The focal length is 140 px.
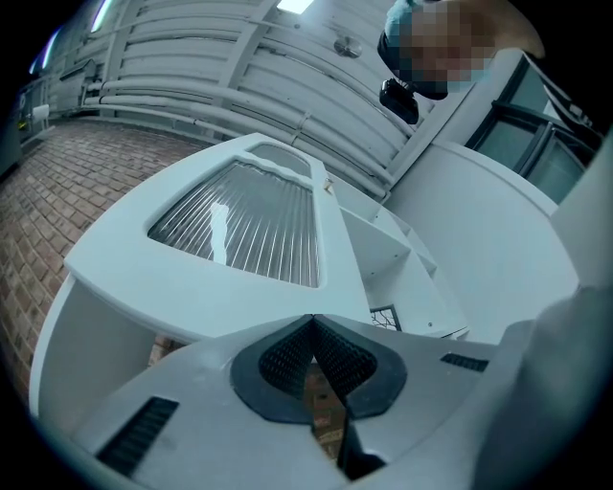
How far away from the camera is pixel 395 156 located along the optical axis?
1.360 meters

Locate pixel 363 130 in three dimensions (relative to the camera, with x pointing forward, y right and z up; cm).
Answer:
(119.9, 55.3, 116.8)

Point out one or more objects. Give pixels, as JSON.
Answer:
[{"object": "door", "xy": [239, 230]}]

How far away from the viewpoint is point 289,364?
7.5 cm

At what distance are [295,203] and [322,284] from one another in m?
0.150

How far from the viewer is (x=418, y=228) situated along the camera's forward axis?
1066 mm

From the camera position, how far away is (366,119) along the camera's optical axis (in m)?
1.115

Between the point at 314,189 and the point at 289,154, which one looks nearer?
the point at 314,189

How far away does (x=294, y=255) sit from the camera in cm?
16.2

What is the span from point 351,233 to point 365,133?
1.443 meters

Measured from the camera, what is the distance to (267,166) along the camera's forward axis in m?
0.275

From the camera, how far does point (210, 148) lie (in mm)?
215

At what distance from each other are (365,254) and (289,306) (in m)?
0.428

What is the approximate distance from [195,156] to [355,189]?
62.6 centimetres

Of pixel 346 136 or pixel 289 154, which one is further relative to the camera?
pixel 346 136

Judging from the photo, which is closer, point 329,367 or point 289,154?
point 329,367

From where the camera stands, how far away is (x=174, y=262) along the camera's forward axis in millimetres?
101

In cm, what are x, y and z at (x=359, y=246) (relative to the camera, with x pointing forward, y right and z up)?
(46.2, 16.6, -0.5)
